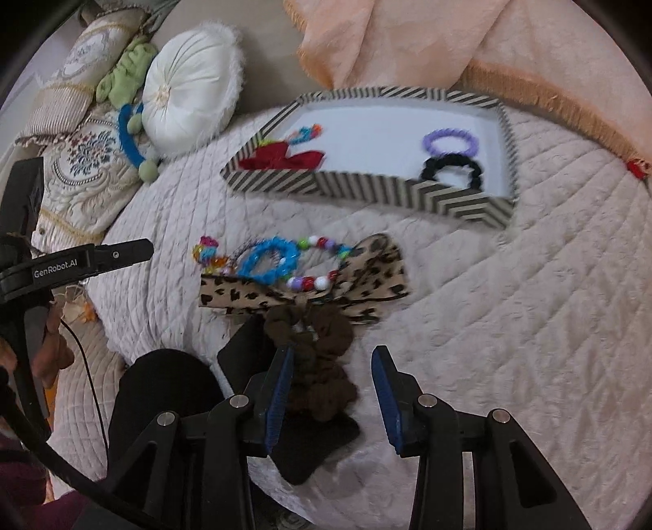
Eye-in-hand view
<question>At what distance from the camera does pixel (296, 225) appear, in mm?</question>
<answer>237 mm</answer>
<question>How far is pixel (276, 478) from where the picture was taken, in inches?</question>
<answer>5.5 in</answer>
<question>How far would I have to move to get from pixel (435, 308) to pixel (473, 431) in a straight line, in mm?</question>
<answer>108 mm</answer>
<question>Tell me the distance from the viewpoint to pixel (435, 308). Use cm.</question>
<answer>16.1 cm</answer>
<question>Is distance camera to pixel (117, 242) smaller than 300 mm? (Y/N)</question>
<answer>N</answer>
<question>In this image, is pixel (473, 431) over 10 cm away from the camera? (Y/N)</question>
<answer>N</answer>
